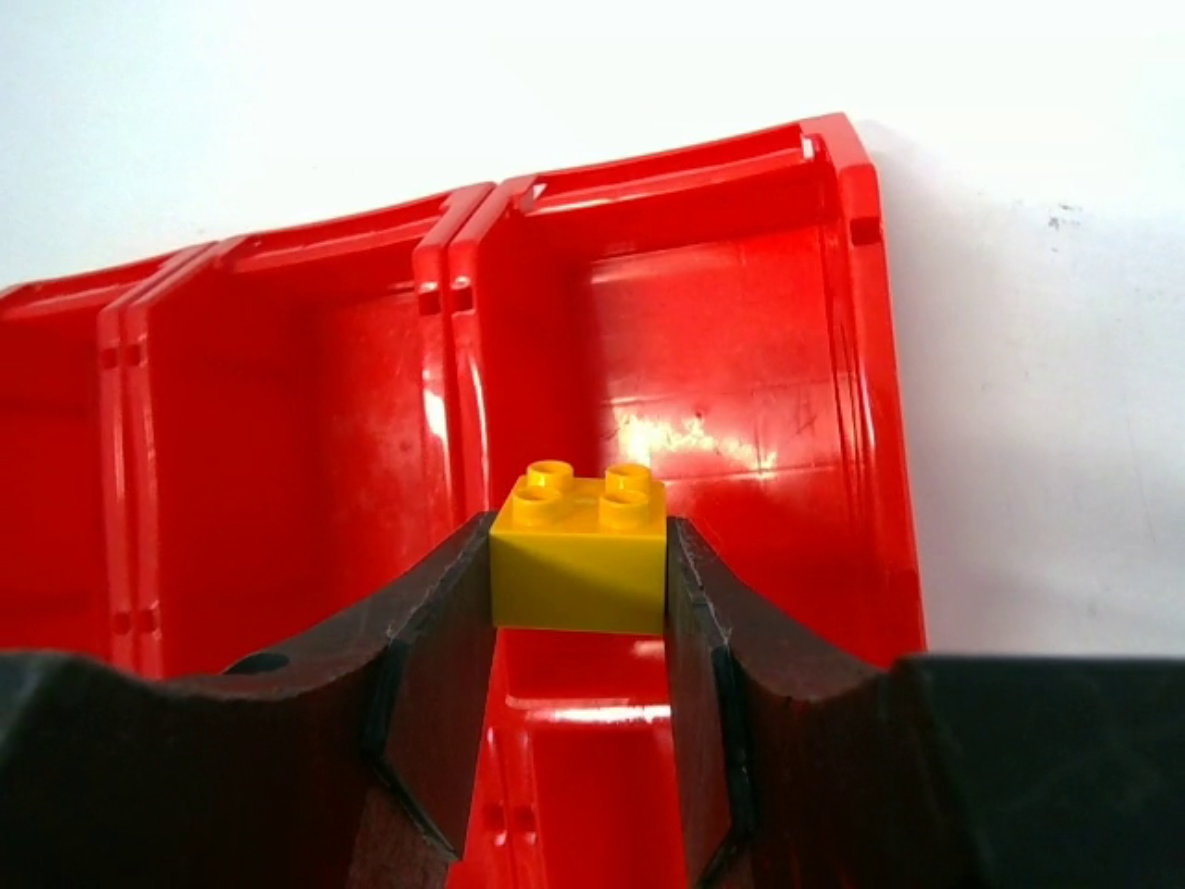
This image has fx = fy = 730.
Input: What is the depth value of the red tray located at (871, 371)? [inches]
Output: 7 in
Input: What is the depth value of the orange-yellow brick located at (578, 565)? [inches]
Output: 5 in
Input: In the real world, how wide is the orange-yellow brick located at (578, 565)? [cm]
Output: 3 cm
